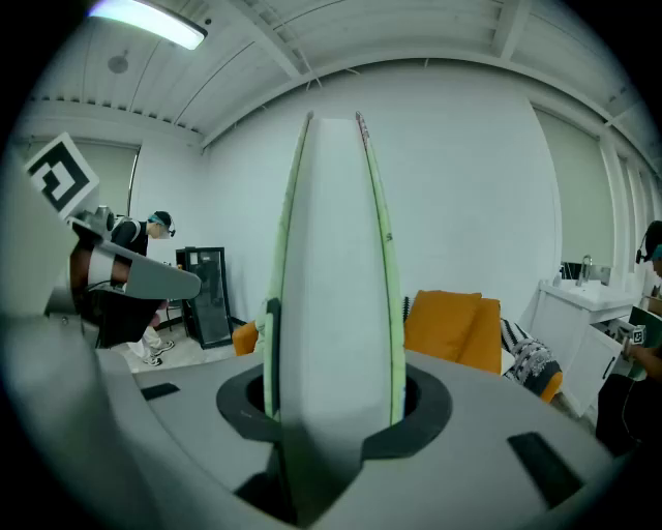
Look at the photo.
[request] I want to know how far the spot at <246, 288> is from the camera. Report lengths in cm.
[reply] Approx. 174.1 centimeters
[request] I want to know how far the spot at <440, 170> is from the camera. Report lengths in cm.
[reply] Approx. 89.9 centimeters
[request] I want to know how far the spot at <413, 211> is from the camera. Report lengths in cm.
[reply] Approx. 100.5 centimeters
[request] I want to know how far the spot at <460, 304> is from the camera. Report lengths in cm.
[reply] Approx. 63.3 centimeters
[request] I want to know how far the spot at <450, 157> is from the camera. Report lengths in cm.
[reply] Approx. 85.4 centimeters
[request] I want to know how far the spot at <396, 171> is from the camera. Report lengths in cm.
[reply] Approx. 102.2 centimeters
